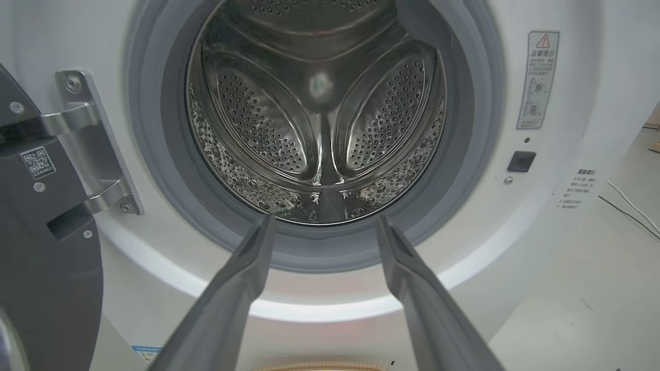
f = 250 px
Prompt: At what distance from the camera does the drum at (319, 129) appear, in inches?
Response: 23.3 in

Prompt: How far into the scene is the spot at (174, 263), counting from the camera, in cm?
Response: 30.6 cm

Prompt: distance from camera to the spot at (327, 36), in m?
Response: 0.467 m

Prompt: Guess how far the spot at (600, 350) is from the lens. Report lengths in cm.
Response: 56.9 cm

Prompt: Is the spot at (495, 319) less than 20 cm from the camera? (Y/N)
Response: N

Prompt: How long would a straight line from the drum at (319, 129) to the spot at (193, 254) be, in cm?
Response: 39.9 cm

